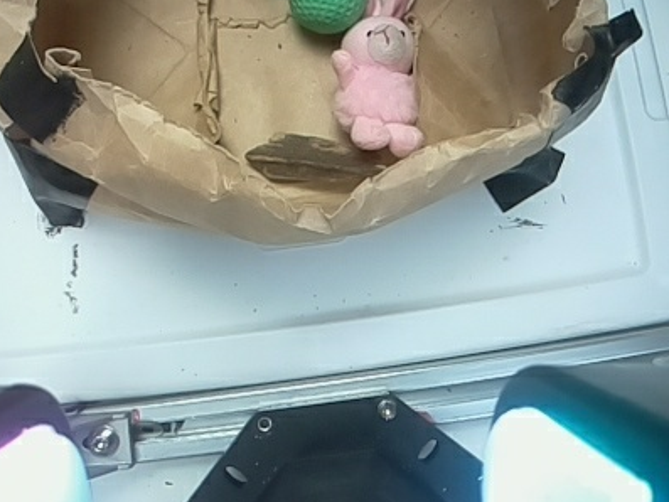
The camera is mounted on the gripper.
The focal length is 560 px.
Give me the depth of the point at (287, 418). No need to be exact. 27 centimeters
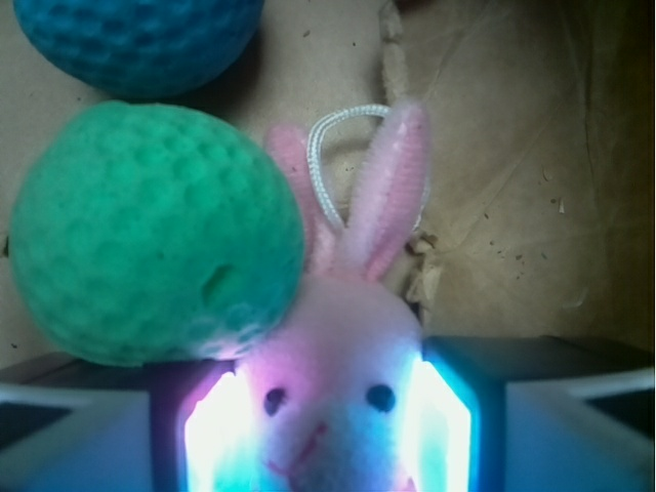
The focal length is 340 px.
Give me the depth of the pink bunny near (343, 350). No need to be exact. 5 centimeters
